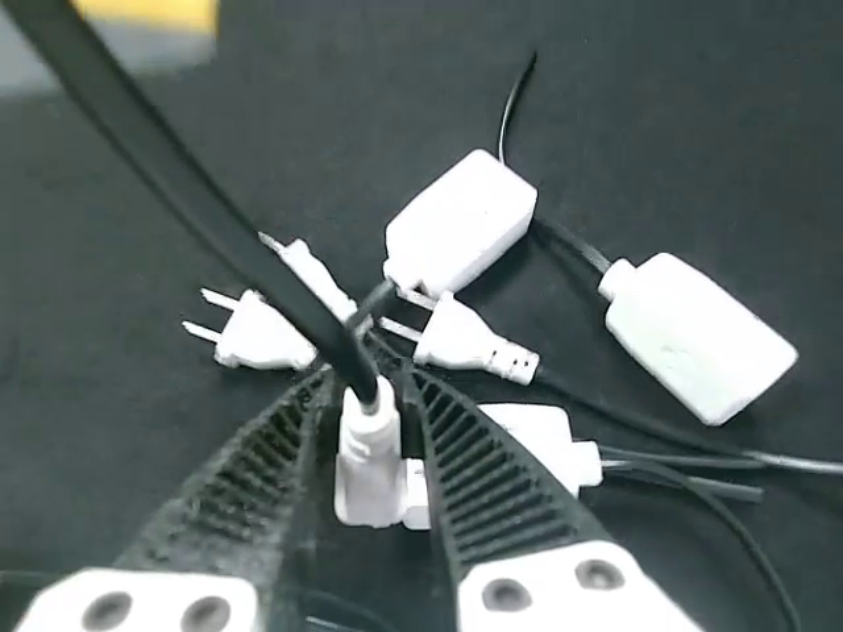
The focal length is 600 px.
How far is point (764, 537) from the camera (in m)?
0.17
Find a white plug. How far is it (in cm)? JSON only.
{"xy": [457, 227], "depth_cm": 19.9}
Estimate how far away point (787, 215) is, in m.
0.22
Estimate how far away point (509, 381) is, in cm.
19.4
